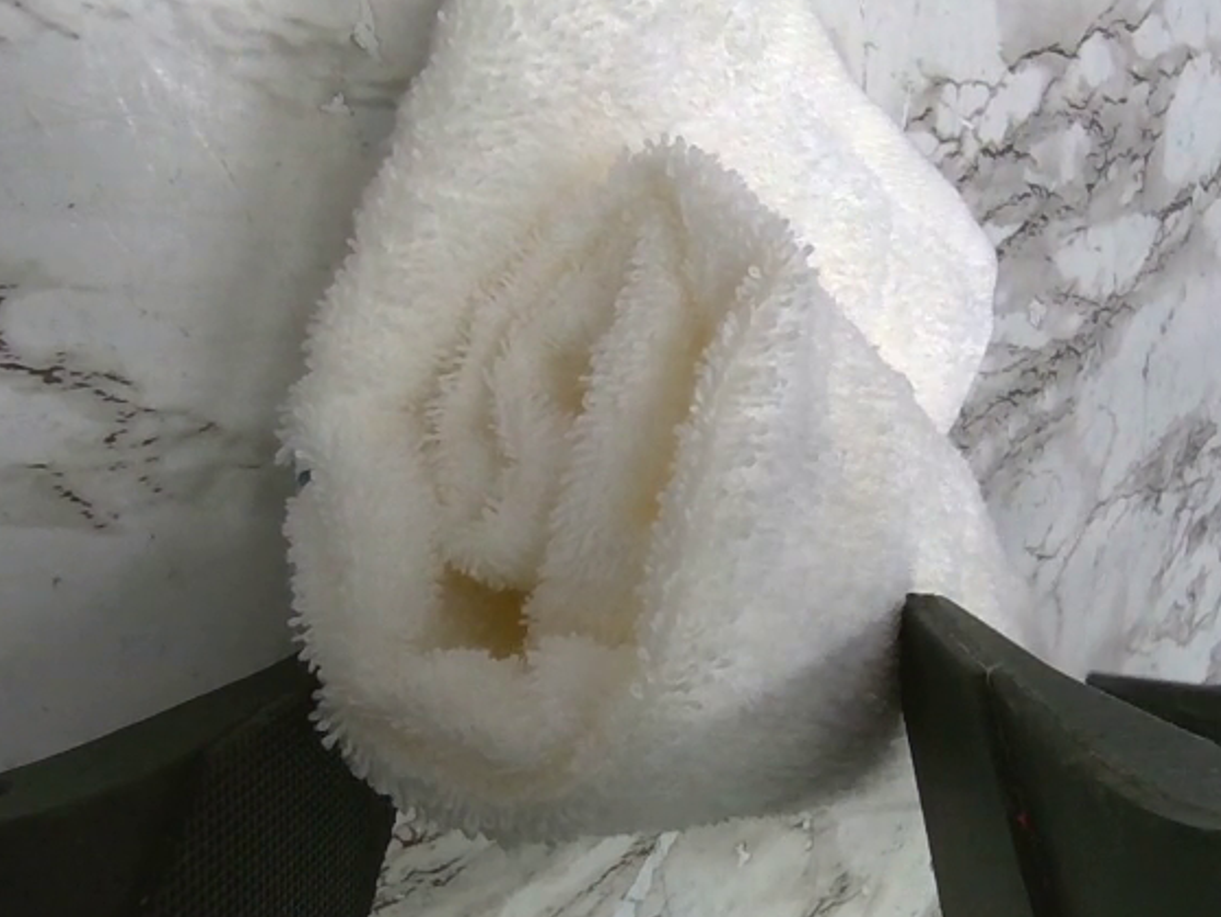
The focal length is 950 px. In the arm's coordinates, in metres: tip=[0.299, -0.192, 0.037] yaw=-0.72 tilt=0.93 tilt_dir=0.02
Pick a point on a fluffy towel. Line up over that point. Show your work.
Fluffy towel: at (637, 497)
Spot straight below the gripper: (660, 615)
Gap right in the picture: about -0.026 m
Gap up in the picture: about 0.031 m
Picture right, in the arm's axes = (cos(yaw), sin(yaw)) = (cos(-0.72), sin(-0.72)) = (0.752, -0.659)
Picture up, in the arm's axes = (-sin(yaw), cos(yaw)) = (0.659, 0.752)
Move = gap right * picture right + gap up * picture up = -0.026 * (0.752, -0.659) + 0.031 * (0.659, 0.752) = (0.001, 0.040) m
Goal = tip + move = (0.299, -0.192) + (0.001, 0.040) = (0.300, -0.152) m
Length of the move = sqrt(0.001^2 + 0.040^2) = 0.040 m
Lined up before the move (within 0.02 m)? 0.040 >= 0.02, so no
